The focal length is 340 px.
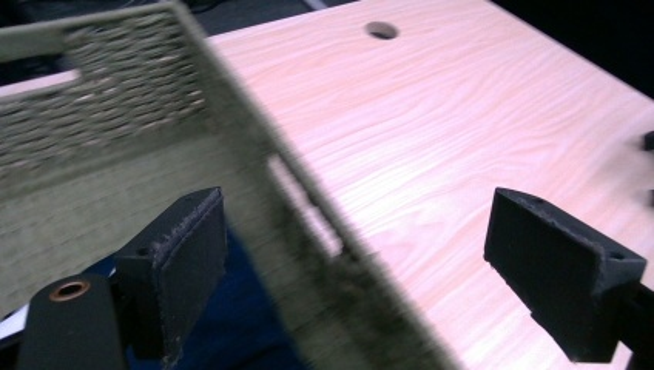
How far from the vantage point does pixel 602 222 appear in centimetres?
33.5

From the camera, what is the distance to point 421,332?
137 millimetres

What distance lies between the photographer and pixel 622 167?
38.6cm

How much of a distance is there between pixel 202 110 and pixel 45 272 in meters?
0.189

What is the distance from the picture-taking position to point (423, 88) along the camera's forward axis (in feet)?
1.390

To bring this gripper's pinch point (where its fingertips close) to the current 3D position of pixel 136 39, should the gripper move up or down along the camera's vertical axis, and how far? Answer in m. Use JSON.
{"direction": "up", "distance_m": 0.123}

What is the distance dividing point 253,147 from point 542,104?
0.395 meters

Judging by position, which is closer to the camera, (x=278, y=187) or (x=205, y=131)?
(x=278, y=187)

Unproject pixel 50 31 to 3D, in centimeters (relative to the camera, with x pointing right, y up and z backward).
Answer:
(-19.1, 10.6, -22.9)

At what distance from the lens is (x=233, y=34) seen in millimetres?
442

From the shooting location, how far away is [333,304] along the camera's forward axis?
238 millimetres

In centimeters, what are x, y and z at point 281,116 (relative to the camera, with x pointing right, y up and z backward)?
(-5.0, 7.5, -36.5)

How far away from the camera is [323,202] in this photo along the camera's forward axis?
0.171 m

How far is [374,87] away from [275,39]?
0.494ft

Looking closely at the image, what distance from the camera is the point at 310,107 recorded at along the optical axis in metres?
0.379

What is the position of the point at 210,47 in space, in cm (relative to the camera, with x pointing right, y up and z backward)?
(-8.3, 9.9, -23.8)

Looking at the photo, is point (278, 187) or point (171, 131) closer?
point (278, 187)

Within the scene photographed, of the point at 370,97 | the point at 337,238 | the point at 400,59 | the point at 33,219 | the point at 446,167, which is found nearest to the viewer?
the point at 337,238

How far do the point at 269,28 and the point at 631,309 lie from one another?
48.4 centimetres

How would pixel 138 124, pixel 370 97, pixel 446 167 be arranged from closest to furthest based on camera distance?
1. pixel 138 124
2. pixel 446 167
3. pixel 370 97

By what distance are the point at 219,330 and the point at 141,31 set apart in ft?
0.767

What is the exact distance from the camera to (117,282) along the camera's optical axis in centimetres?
6.2

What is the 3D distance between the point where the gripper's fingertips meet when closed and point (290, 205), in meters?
0.117

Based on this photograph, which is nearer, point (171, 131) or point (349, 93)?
point (171, 131)

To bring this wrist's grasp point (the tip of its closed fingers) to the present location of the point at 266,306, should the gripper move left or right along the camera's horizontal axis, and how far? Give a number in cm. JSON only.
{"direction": "left", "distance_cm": 5.4}

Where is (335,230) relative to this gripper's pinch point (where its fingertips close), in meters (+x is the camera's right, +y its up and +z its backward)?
(-0.005, -0.015, -0.053)

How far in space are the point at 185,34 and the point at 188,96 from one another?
0.218 feet
